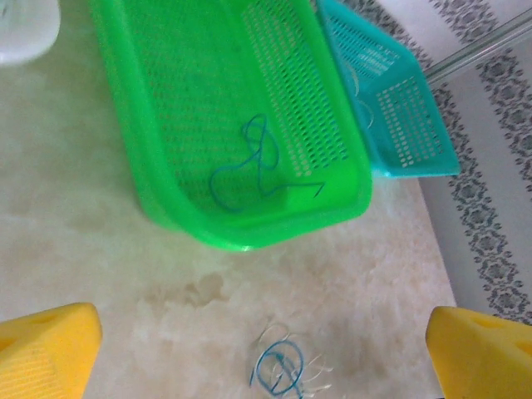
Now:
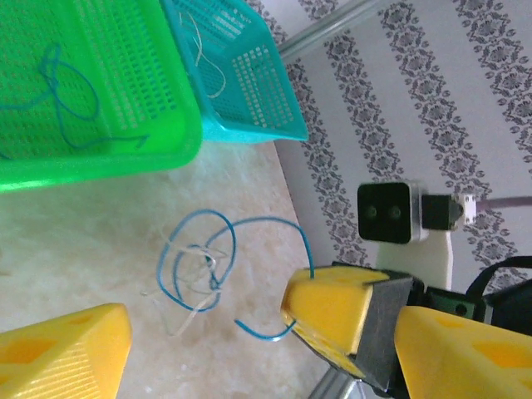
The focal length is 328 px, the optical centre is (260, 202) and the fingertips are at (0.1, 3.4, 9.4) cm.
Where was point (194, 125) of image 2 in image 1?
[366, 176]
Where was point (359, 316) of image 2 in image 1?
out of view
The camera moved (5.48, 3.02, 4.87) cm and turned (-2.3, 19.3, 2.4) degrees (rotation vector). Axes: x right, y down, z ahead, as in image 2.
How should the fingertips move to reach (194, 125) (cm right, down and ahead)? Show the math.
Same point in image 1: (366, 176)
Lens distortion: small
With the camera's turn undone = (366, 176) rotated by (2.3, -19.3, -2.4) degrees = (251, 162)
Parallax in x = 251 − 194 = 57 px
Pixels from centre = 251 − 260 = -9 px
Depth = (focal length × move right − pixels from centre × move ahead) ÷ parallax = (328 × 5.48 − (-9) × 4.87) ÷ 57 = (1797.44 − (-43.83)) ÷ 57 = 1841.27 ÷ 57 = 32.3 cm
Right of the camera = (x − centre x) × depth ÷ focal length = (194 − 260) × 32.3 ÷ 328 = -6.5 cm
Down from the camera = (y − centre y) × depth ÷ focal length = (125 − 202) × 32.3 ÷ 328 = -7.6 cm
From the fingertips = (right, down, depth) − fingertips = (-6.5, -7.6, 32.3) − (0.1, 3.4, 9.4) = (-6.6, -11.0, 22.9) cm
Would the fingertips close on that exact spot? no
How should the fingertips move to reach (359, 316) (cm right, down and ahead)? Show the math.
Same point in image 1: out of view, so can't triangulate
Depth ≈ 15.3 cm
Right of the camera = (x − centre x) × depth ÷ focal length = (359 − 260) × 15.3 ÷ 328 = 4.6 cm
Down from the camera = (y − centre y) × depth ÷ focal length = (316 − 202) × 15.3 ÷ 328 = 5.3 cm
From the fingertips = (right, down, depth) − fingertips = (4.6, 5.3, 15.3) − (0.1, 3.4, 9.4) = (4.5, 1.9, 5.9) cm
Would the fingertips close on that exact spot? no
